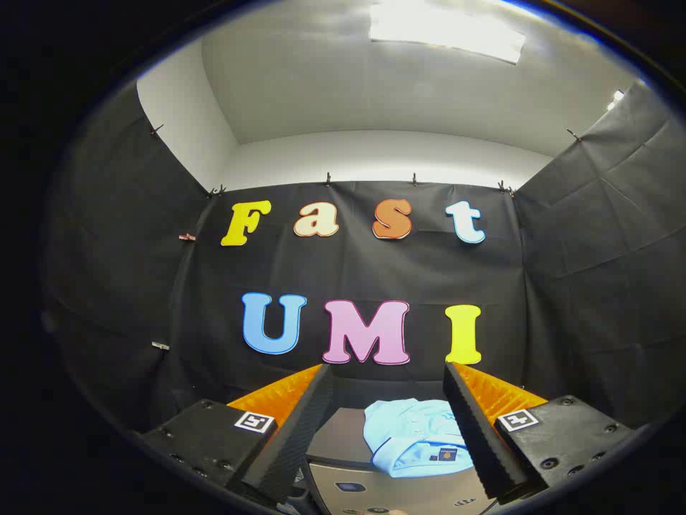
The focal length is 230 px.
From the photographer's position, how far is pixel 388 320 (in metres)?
0.920

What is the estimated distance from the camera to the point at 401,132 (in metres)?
2.420

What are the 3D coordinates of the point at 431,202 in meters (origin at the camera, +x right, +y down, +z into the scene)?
(0.472, -0.352, 1.189)

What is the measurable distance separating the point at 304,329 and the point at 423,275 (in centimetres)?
58.9

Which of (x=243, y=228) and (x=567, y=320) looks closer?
(x=567, y=320)

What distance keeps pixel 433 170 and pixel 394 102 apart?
1.039 metres

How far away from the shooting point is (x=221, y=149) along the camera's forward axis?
7.727ft

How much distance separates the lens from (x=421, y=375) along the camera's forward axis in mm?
779

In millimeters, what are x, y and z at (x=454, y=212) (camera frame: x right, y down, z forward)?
(585, -287, 1125)

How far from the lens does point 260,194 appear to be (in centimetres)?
144.6

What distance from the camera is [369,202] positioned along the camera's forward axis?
125.7cm

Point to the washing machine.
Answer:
(391, 493)

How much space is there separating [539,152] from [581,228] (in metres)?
2.820

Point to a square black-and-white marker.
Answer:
(254, 421)

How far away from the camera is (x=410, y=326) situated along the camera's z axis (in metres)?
0.890

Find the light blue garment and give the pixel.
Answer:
(409, 436)

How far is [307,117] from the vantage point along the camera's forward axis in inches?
89.73

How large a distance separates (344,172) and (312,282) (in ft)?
4.949

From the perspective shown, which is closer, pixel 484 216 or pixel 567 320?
pixel 567 320

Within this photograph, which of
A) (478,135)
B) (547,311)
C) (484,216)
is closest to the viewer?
(547,311)
